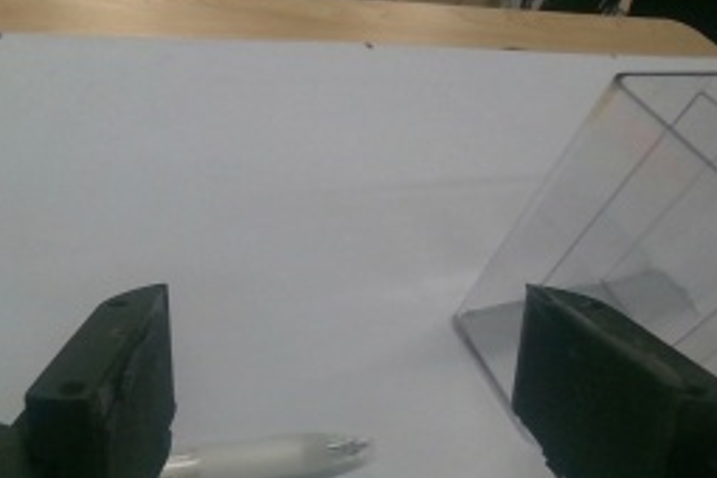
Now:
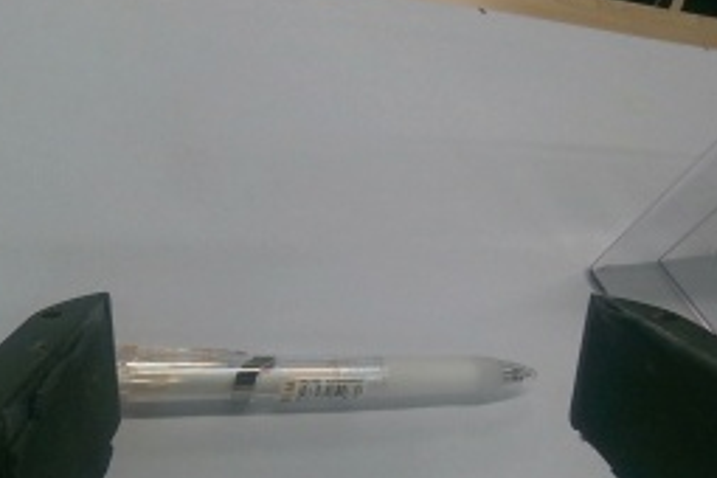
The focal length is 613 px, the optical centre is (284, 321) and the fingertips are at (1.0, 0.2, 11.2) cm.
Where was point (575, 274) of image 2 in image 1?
[439, 322]
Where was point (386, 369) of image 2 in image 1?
[199, 461]
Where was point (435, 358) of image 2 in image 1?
[260, 441]
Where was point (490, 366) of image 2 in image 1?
[314, 445]
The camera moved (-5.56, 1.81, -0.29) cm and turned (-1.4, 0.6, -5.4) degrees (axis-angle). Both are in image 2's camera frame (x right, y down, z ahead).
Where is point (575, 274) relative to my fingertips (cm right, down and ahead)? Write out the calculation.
In image 1: (439, 322)
Lens distortion: small
With the camera's turn undone = (439, 322) rotated by (1.4, -0.6, 5.4) degrees = (432, 321)
Disparity in x = 432 - 575 = -143 px
Pixels from centre = 432 - 284 = 148 px
Depth = (focal length · move right - pixels from centre · move ahead) / disparity = (613 · (-5.56) - 148 · (-0.29)) / (-143) = (-3408.28 - (-42.92)) / (-143) = -3365.36 / (-143) = 23.5 cm
Right of the camera = (x - centre x) · depth / focal length = (575 - 284) · 23.5 / 613 = 11.2 cm
Down from the camera = (y - centre y) · depth / focal length = (274 - 321) · 23.5 / 613 = -1.8 cm
Offset = (right, down, depth) - fingertips = (11.2, -1.8, 23.5) - (1.0, 0.2, 11.2) = (10.2, -2.0, 12.3) cm
Between the fingers? no
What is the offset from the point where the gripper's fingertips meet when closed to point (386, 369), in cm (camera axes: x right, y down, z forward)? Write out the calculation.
In image 1: (199, 461)
Lens distortion: small
With the camera's turn undone = (199, 461) rotated by (1.4, -0.6, 5.4) degrees = (181, 437)
Disparity in x = 181 - 386 = -205 px
Pixels from centre = 181 - 284 = -103 px
Depth = (focal length · move right - pixels from centre · move ahead) / disparity = (613 · (-5.56) - (-103) · (-0.29)) / (-205) = (-3408.28 - 29.87) / (-205) = -3438.15 / (-205) = 16.8 cm
Right of the camera = (x - centre x) · depth / focal length = (386 - 284) · 16.8 / 613 = 2.8 cm
Down from the camera = (y - centre y) · depth / focal length = (369 - 321) · 16.8 / 613 = 1.3 cm
Offset = (right, down, depth) - fingertips = (2.8, 1.3, 16.8) - (1.0, 0.2, 11.2) = (1.8, 1.1, 5.6) cm
Between the fingers? no
